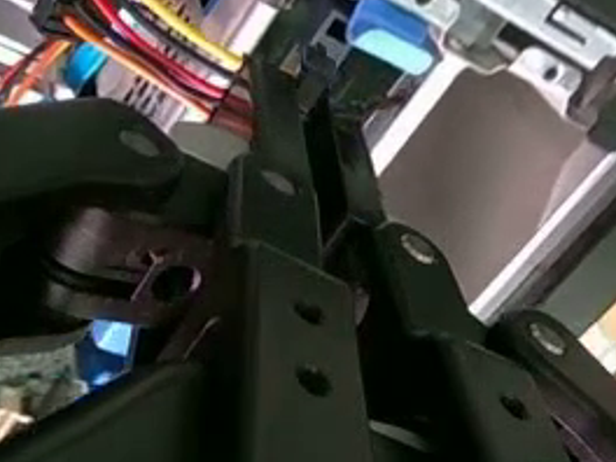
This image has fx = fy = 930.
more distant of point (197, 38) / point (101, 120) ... Point (197, 38).
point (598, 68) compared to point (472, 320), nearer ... Point (472, 320).
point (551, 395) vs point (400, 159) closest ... Point (551, 395).
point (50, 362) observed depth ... 400 millimeters.
